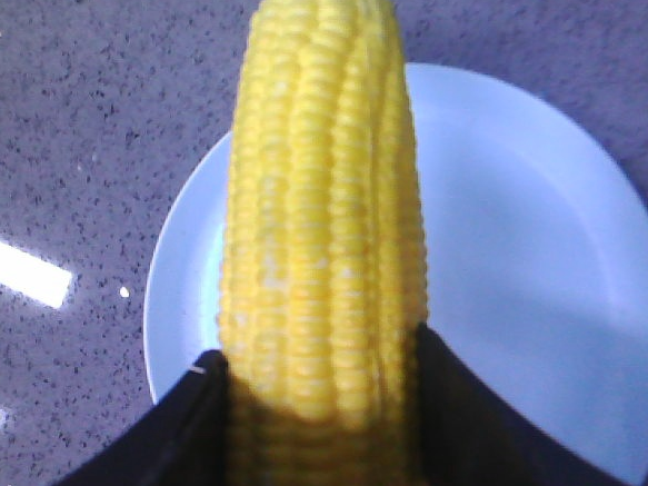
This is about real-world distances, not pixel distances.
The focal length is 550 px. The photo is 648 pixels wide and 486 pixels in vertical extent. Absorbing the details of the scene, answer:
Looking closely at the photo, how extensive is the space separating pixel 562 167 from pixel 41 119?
0.816ft

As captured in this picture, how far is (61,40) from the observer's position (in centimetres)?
29.0

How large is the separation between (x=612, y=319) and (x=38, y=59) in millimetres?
297

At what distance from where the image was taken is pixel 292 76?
0.371 feet

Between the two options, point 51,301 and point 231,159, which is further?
point 51,301

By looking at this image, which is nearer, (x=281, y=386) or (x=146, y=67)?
(x=281, y=386)

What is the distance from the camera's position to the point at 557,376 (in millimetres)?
185

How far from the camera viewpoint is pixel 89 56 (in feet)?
0.925

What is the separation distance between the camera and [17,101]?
0.290m

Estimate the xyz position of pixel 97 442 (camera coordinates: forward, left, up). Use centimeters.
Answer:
(23.6, 9.7, -8.5)

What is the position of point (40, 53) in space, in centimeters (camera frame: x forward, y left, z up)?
(29.3, 15.2, 10.1)

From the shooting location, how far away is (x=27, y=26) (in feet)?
0.985

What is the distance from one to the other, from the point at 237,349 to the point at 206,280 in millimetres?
126

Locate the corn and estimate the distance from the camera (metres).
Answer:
(321, 230), 0.105 metres

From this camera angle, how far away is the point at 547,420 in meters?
0.183

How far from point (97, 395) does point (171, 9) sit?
0.187 meters

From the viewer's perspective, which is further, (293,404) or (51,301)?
(51,301)

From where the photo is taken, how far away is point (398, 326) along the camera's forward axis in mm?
108

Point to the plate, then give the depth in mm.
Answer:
[541, 274], 194 mm
